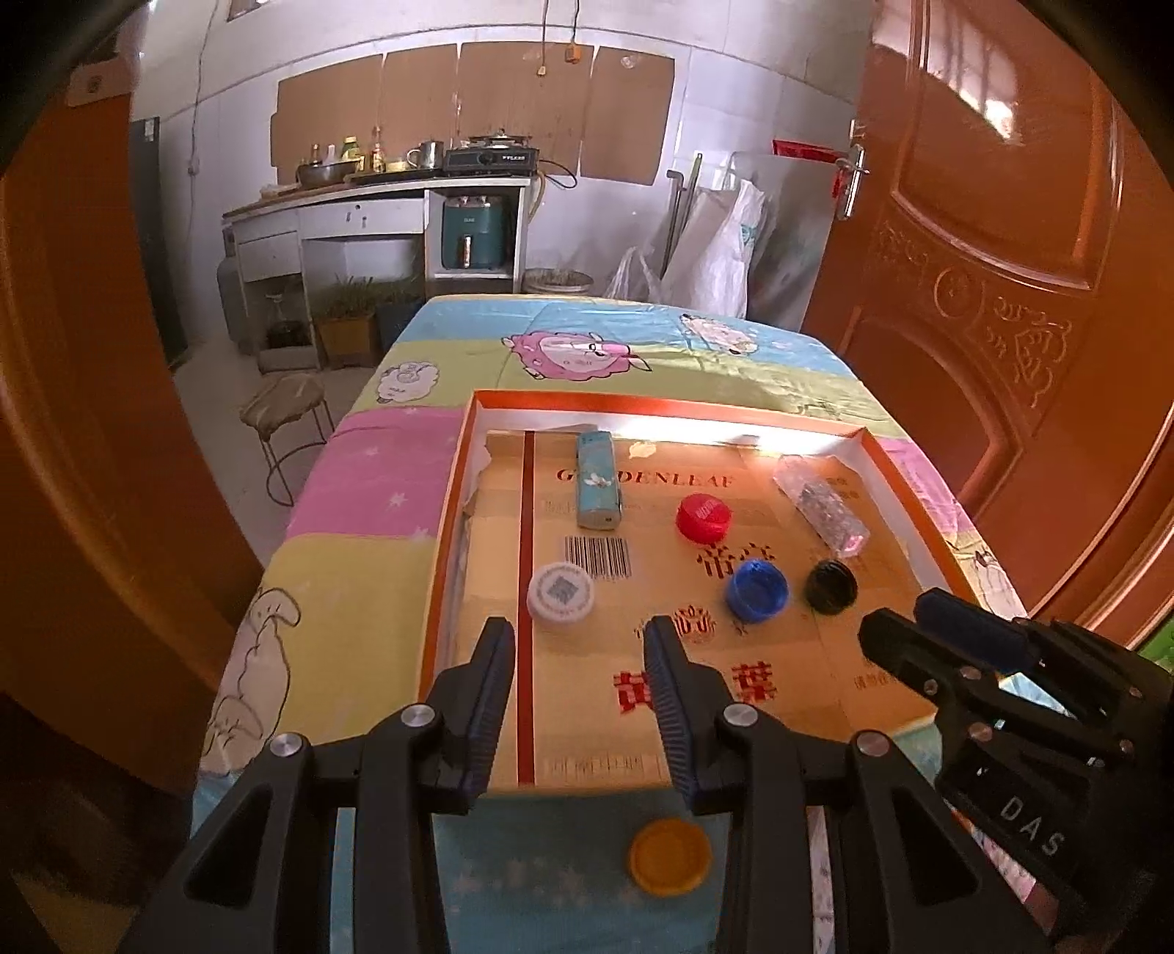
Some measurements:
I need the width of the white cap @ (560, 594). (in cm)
about 2.8cm
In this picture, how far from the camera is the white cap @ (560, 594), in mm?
about 191mm
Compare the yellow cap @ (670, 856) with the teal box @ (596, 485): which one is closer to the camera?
the yellow cap
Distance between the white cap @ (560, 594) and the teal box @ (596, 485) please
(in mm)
about 74mm
